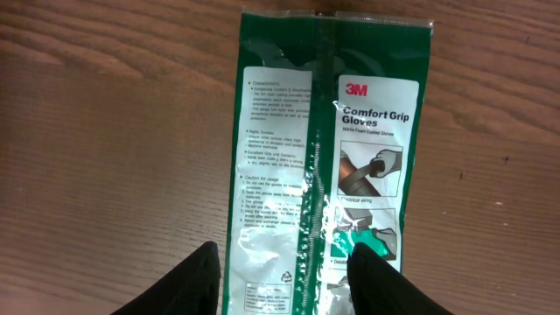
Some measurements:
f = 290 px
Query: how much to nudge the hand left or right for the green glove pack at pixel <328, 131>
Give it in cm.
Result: 3.3 right
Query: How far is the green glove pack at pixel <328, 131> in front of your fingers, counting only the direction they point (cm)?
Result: 11.7
